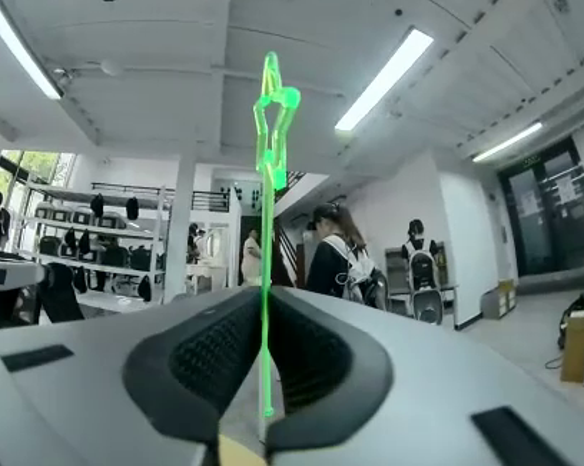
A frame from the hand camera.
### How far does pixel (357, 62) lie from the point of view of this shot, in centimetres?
160.8

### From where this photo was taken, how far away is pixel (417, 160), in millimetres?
3530

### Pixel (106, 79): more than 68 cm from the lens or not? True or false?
true

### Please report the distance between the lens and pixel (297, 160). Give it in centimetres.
351.4

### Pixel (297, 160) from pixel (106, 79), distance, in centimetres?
298.8

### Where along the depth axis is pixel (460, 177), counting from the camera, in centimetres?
345.0

